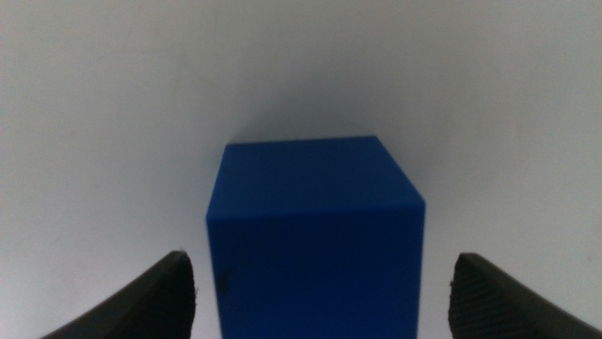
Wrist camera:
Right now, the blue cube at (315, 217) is 3.4 cm from the gripper tips.
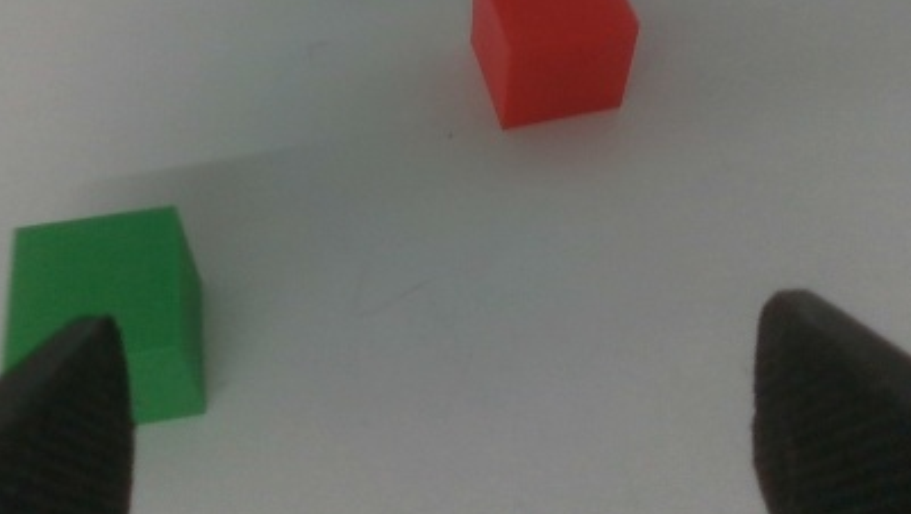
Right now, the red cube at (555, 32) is 28.1 cm from the gripper tips.
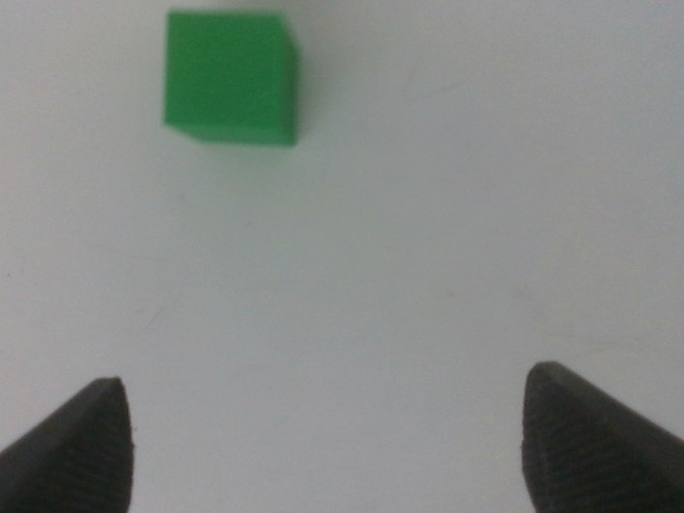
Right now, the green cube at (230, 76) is 18.7 cm from the gripper tips.
